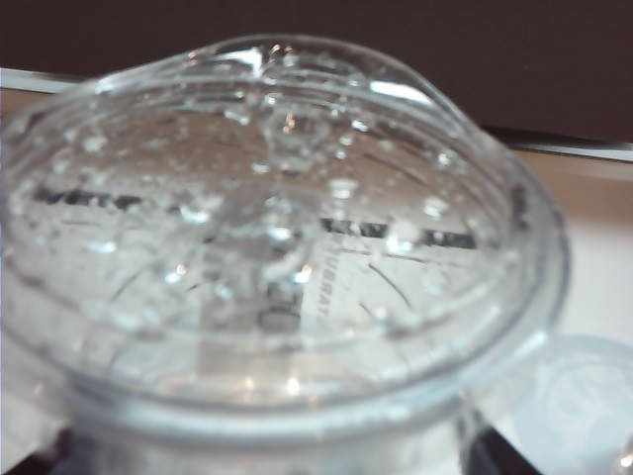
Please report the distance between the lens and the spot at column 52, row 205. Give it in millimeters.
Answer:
257 millimeters.
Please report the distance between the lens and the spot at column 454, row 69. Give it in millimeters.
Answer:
335 millimeters.
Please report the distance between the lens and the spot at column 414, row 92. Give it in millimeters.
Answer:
350 millimeters.
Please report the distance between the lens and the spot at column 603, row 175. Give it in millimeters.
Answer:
367 millimeters.
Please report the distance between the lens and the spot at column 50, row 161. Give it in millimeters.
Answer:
287 millimeters.
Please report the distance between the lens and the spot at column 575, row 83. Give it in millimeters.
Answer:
340 millimeters.
